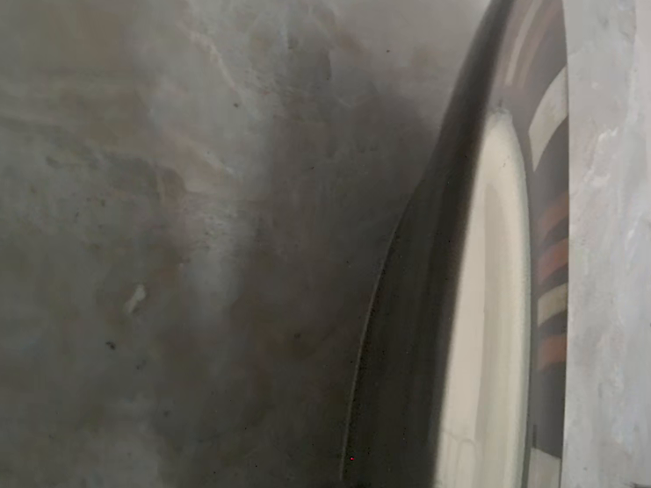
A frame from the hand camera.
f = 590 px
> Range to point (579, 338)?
roughly 32.8 centimeters
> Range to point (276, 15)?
roughly 13.5 centimeters
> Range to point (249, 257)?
roughly 13.4 centimeters
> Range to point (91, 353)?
roughly 10.7 centimeters
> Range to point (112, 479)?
roughly 11.2 centimeters
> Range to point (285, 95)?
roughly 13.8 centimeters
